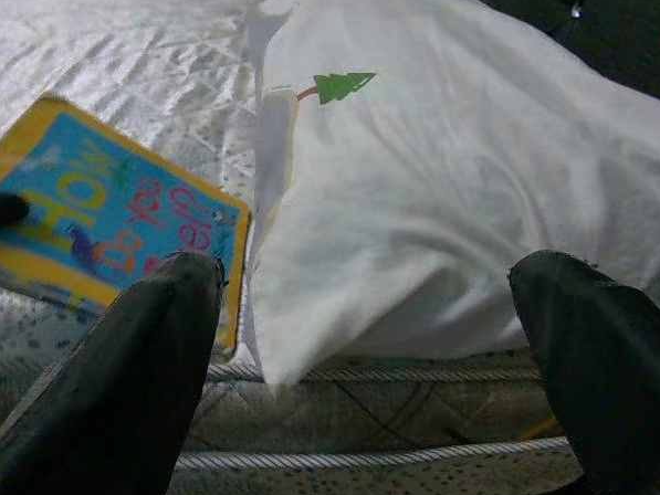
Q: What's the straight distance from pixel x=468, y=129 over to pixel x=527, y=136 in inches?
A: 1.5 inches
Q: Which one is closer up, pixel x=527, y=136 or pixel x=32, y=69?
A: Pixel x=527, y=136
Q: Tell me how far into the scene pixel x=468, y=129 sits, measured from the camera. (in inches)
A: 11.0 inches
